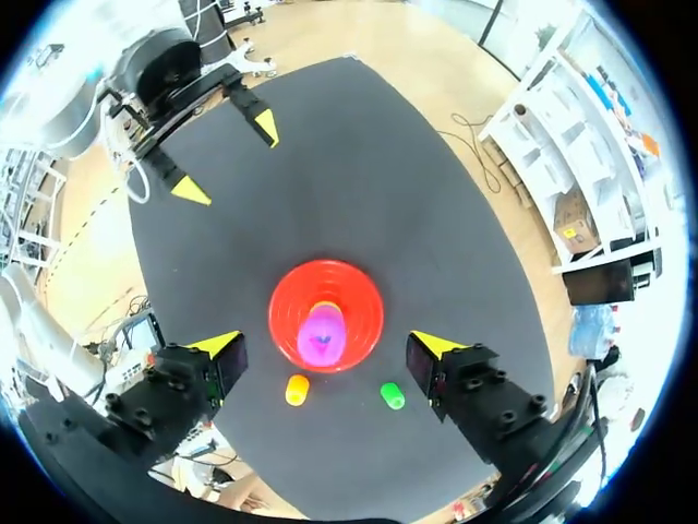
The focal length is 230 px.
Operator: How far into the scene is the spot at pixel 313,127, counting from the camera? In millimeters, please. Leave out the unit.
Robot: 396
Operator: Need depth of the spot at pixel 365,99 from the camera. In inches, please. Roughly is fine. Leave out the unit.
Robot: 16
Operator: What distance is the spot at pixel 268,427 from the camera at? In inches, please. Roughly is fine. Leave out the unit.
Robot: 12
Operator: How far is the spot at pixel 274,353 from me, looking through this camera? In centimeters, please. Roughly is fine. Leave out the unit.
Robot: 33
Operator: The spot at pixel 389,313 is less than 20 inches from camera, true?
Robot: Yes
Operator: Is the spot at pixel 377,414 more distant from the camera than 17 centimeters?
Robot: Yes
